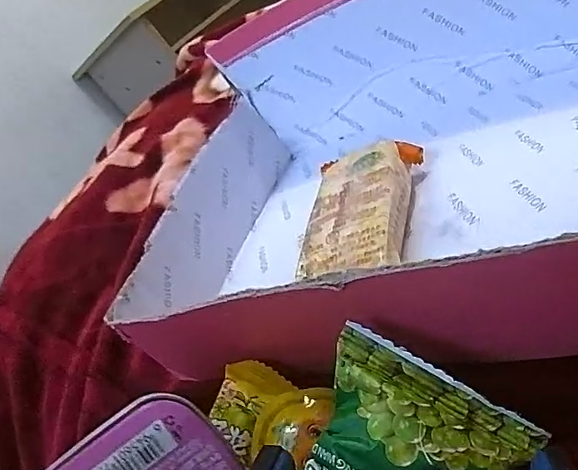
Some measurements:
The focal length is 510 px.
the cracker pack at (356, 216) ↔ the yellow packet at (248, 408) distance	8.0 centimetres
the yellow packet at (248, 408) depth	15.2 centimetres
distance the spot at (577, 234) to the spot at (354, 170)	12.9 centimetres
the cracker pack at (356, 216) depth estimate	18.9 centimetres
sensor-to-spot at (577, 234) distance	8.7 centimetres
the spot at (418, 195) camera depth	21.0 centimetres
